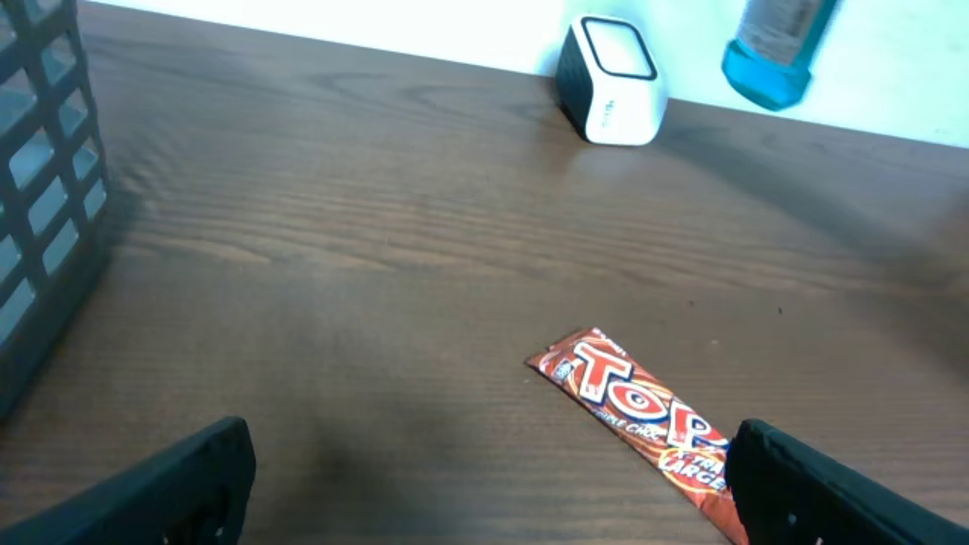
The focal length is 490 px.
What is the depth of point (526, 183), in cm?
42.5
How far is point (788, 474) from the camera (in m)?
0.074
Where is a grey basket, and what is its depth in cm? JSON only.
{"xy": [38, 199], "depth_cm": 18.9}
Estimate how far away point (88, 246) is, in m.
0.242
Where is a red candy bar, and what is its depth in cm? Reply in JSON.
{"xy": [644, 412], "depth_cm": 26.4}
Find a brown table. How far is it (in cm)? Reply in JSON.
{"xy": [380, 258], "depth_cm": 32.5}
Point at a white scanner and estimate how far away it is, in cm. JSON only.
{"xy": [613, 79], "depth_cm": 46.6}
